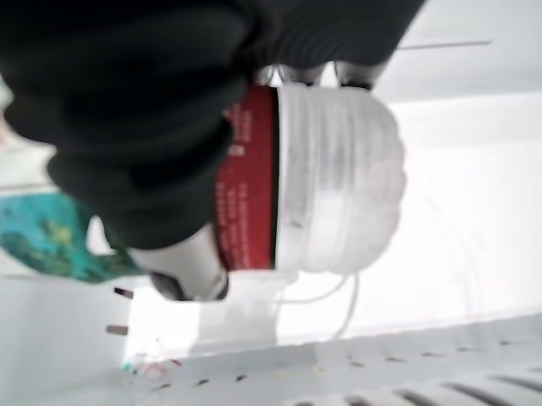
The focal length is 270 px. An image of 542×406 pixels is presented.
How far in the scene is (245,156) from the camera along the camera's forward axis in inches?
3.10

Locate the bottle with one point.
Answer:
[330,178]

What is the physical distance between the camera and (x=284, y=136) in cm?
7.9

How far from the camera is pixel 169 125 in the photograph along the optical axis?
0.162ft

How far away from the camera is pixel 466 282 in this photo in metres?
0.25

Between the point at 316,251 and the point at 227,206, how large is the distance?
0.04m

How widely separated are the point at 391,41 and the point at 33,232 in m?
0.13

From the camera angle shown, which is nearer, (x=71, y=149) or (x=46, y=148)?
(x=71, y=149)

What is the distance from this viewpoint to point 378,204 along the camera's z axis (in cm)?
8.4

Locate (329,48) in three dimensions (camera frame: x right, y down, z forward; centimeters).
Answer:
(1.9, -4.6, 7.4)

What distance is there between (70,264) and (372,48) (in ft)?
0.41

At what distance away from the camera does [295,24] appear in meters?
0.06

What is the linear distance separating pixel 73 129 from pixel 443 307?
0.972 ft

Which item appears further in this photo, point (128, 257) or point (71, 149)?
point (128, 257)

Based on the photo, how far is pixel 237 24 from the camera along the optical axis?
0.161ft

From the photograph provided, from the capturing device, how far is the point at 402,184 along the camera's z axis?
84mm

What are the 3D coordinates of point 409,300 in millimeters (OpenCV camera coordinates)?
(138, 77, 244)
